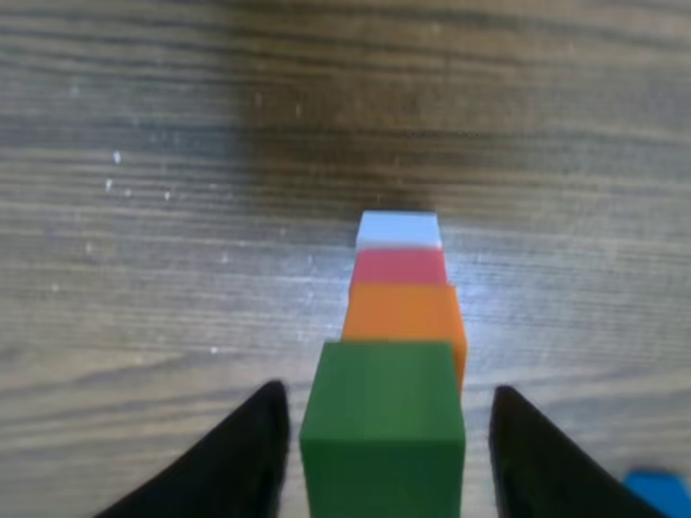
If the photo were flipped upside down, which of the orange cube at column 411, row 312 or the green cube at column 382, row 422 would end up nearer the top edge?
the green cube
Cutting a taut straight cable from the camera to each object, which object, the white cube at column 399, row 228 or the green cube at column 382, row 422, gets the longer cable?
the white cube
